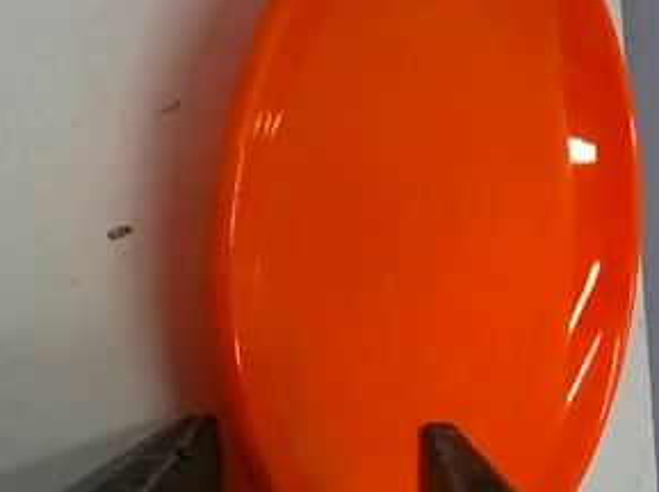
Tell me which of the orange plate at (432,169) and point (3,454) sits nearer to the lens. Point (3,454)
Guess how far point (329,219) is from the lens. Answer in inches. 6.2in
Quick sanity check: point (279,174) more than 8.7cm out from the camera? Yes
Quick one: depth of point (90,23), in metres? 0.129m
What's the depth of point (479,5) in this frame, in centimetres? 19.1cm
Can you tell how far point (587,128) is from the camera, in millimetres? 224mm
